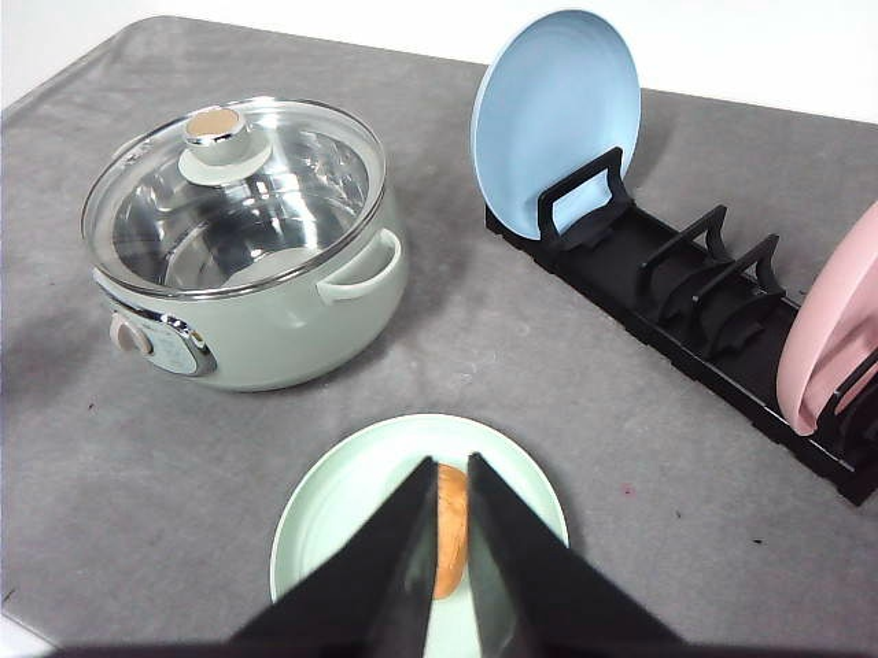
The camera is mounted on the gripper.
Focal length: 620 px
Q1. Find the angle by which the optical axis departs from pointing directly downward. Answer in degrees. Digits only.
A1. 39

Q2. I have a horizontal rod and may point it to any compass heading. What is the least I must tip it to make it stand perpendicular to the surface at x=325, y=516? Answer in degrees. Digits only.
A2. 73

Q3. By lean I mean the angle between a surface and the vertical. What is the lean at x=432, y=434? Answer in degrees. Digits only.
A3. 63

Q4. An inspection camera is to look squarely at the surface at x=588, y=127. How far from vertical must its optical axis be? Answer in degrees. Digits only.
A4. 67

